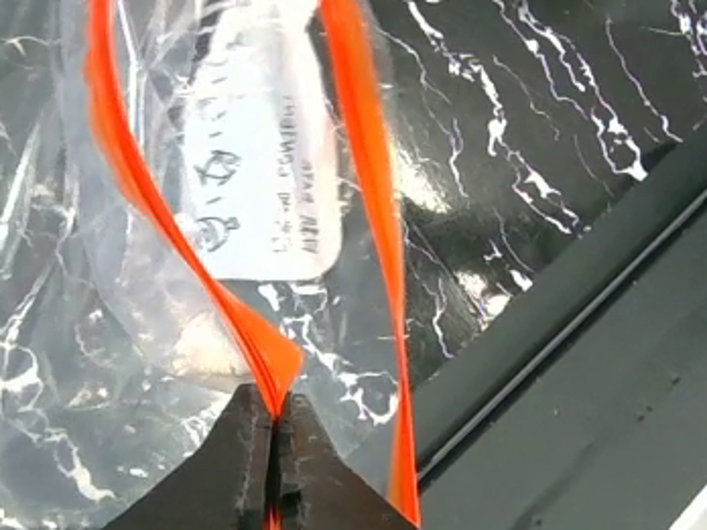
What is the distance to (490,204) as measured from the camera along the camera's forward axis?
44.5 centimetres

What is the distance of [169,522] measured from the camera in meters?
0.082

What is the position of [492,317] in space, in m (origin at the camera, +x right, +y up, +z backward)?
(0.075, -0.029, -0.438)

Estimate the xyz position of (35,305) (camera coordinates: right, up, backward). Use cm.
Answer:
(-14.6, -1.9, -35.3)

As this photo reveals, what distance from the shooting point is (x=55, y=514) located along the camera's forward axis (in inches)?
13.70

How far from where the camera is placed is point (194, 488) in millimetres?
93

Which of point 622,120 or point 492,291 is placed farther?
point 622,120

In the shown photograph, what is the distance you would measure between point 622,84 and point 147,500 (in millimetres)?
459

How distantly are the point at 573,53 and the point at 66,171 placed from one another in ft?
0.973

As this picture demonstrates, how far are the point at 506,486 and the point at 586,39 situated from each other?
0.861 ft

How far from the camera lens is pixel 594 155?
475mm

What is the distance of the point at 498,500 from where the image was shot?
0.423 metres

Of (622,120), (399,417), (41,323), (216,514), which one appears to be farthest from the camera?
(622,120)

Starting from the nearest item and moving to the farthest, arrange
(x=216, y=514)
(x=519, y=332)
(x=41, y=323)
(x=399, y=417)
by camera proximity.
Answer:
(x=216, y=514), (x=41, y=323), (x=399, y=417), (x=519, y=332)

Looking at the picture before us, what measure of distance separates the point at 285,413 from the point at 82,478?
265 mm

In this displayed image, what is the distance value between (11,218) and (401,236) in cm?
19.5

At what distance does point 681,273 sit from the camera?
0.486m

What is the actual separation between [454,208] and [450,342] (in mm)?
73

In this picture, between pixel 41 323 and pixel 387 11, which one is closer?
pixel 41 323

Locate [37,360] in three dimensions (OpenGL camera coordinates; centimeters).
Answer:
(-14.5, -4.4, -35.1)

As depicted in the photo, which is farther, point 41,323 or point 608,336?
point 608,336

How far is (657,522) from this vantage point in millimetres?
457

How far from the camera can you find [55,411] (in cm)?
35.2
